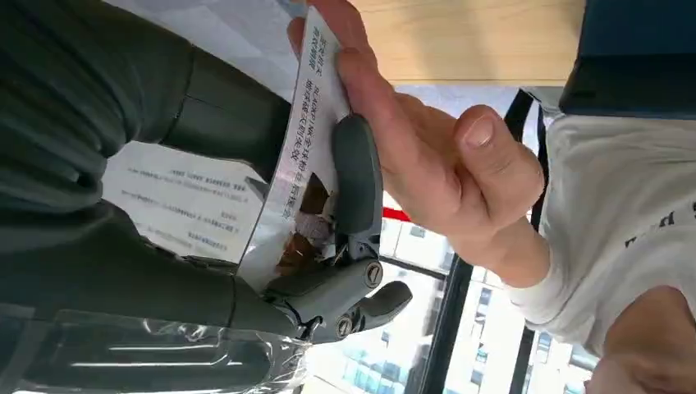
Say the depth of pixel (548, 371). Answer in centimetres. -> 291.3
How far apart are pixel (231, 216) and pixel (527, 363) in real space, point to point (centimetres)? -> 292.3
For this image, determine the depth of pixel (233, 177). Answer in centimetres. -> 346.8
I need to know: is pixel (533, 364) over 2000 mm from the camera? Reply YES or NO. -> YES.
